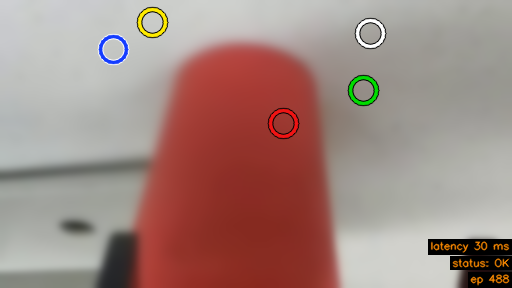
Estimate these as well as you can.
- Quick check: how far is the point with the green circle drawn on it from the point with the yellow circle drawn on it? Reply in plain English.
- It comes to 8.8 centimetres.
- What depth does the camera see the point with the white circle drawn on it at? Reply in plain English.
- Depth: 22.2 centimetres.
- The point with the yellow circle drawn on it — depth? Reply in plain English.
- The depth is 22.2 centimetres.
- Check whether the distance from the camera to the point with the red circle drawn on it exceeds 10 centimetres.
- yes
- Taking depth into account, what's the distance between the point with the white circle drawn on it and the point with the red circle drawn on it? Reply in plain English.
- It comes to 4.9 centimetres.
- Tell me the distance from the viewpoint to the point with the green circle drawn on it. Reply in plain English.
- 24.8 centimetres or so.
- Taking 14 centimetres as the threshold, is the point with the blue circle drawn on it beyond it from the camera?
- yes
